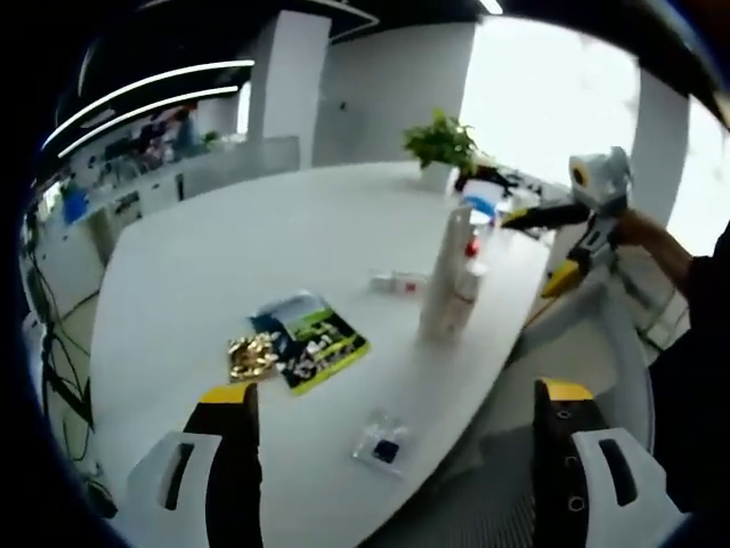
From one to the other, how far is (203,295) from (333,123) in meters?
3.238

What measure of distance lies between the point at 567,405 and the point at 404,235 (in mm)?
544

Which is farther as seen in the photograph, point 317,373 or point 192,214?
point 192,214

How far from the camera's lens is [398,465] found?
7.42 inches

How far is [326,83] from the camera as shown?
2392 millimetres

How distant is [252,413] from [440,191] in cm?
108.8

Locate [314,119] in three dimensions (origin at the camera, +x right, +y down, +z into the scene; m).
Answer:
(-0.881, -1.919, 2.317)

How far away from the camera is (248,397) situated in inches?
3.23

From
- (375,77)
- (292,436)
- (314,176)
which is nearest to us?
(292,436)

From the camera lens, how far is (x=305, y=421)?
0.213 metres

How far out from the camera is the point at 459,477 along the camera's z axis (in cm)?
18.1

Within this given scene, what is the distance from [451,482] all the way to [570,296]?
29.2 cm

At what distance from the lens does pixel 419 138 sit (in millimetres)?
962

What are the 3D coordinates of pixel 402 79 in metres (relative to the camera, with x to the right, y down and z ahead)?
(0.154, -2.280, 2.039)

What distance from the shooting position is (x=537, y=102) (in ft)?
4.769

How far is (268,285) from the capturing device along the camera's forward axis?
37.4cm

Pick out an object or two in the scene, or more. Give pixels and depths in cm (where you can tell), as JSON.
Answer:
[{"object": "small clear packet", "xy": [382, 445]}, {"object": "gold foil packet", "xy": [246, 356], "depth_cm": 25.9}, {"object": "green-and-black sachet", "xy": [310, 341], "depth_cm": 29.7}]

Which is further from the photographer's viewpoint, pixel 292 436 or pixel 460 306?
pixel 460 306
